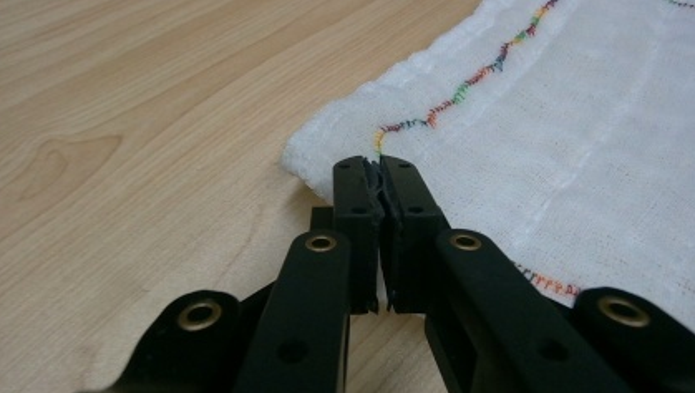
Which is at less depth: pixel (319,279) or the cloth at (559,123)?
Pixel (319,279)
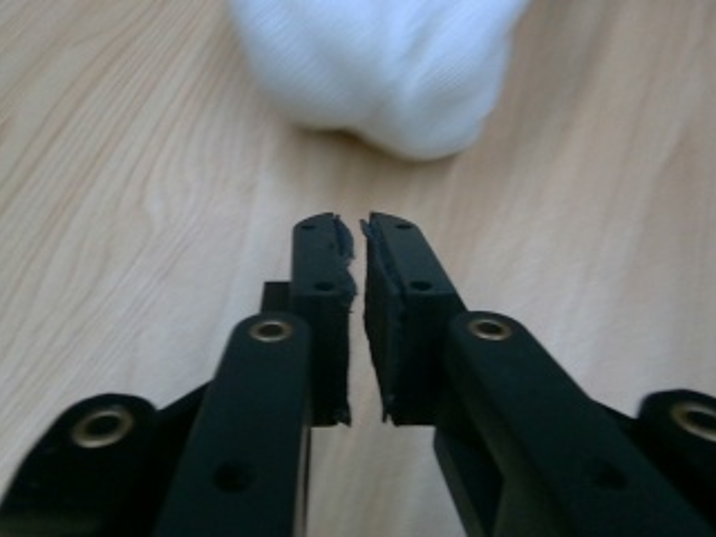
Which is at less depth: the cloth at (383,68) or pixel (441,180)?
The cloth at (383,68)
